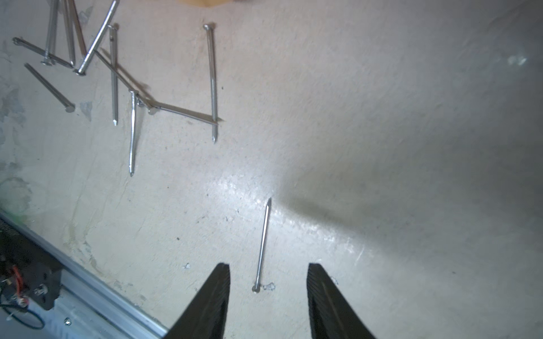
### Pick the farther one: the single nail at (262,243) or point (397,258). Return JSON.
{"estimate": "single nail at (262,243)"}

